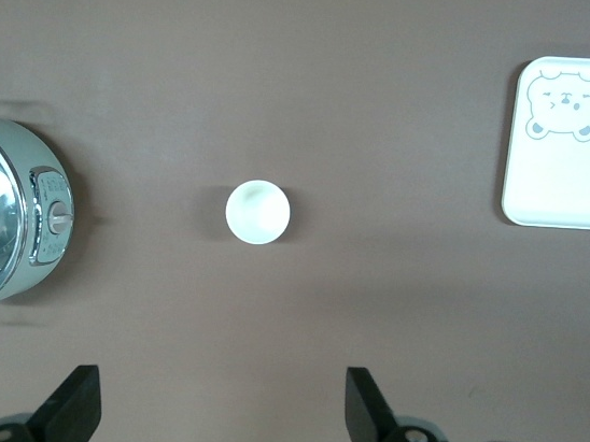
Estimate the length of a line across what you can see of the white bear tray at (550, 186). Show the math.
Physical size ~ 22.4 cm
Edge pixels: (545, 56), (545, 226)
Apparent size = 226 - 56 = 170 px
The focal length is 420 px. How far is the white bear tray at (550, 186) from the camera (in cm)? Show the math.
Distance from the camera = focal length * physical size / apparent size = 420 * 22.4 / 170 = 55.3 cm
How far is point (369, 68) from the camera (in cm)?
55.7
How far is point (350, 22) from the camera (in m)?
0.551
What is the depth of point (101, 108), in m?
0.577
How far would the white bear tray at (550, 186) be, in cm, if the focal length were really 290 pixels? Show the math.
Distance from the camera = focal length * physical size / apparent size = 290 * 22.4 / 170 = 38.2 cm
